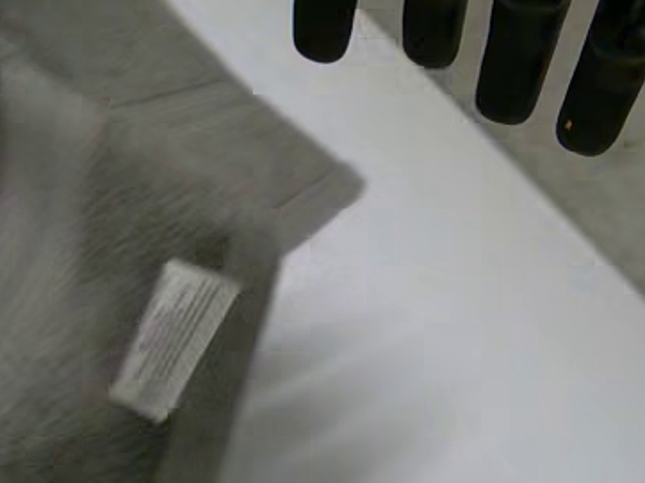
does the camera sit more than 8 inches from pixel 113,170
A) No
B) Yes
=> B) Yes
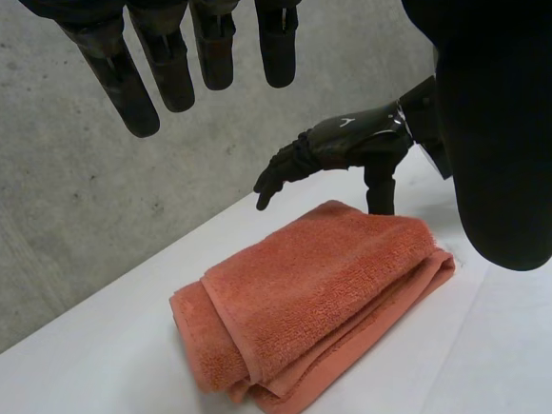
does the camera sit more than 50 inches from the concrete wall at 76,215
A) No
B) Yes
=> A) No
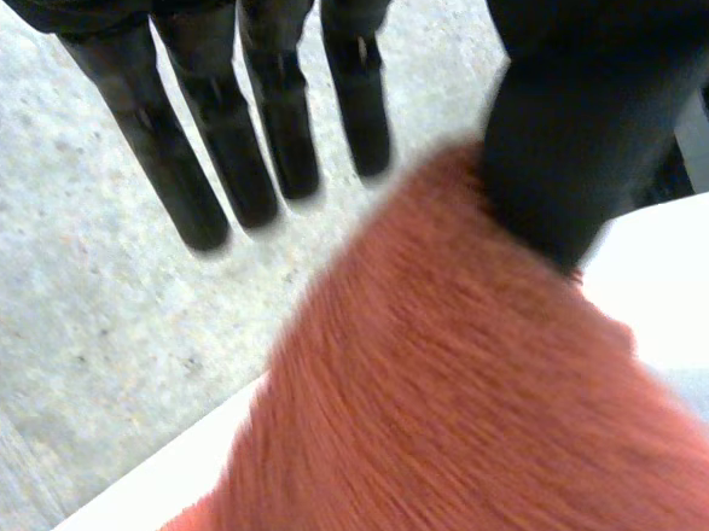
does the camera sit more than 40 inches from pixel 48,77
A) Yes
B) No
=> B) No
